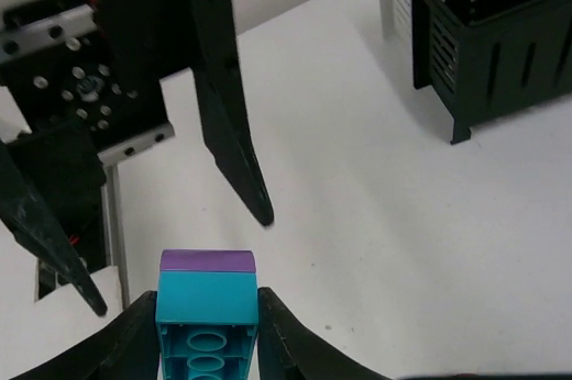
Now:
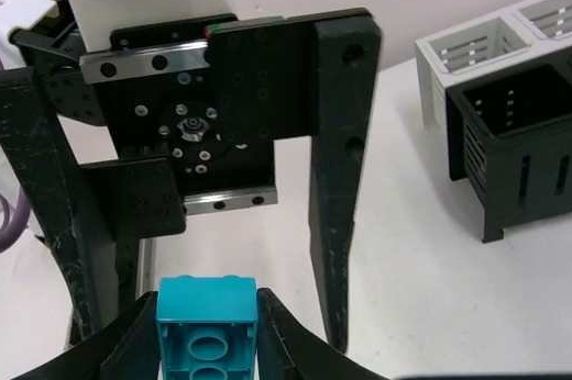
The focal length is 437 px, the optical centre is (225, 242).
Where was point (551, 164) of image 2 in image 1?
[519, 52]
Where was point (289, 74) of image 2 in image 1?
moved
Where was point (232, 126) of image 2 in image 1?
moved
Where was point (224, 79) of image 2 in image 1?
moved
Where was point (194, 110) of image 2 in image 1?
moved
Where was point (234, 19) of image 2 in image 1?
moved
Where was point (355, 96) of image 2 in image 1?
moved
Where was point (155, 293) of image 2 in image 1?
on the gripper
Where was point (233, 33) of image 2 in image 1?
moved
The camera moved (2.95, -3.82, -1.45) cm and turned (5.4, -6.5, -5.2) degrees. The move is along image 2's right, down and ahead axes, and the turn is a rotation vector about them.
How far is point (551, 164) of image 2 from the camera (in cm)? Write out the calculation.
Match in image 1: (519, 52)
Lens distortion: small
Corrected for the turn = (519, 52) rotated by (-5.4, 6.5, 5.2) degrees = (601, 115)
Disparity in x = 601 - 551 = 50 px
Pixels from centre = 601 - 225 = 376 px
Depth = (focal length · move right - pixels from centre · move ahead) / disparity = (437 · 2.95 - 376 · (-1.45)) / 50 = (1289.15 - (-545.2)) / 50 = 1834.35 / 50 = 36.7 cm
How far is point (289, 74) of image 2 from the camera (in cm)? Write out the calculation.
Match in image 1: it moved, so can't triangulate
Depth by eye ≈ 16.8 cm
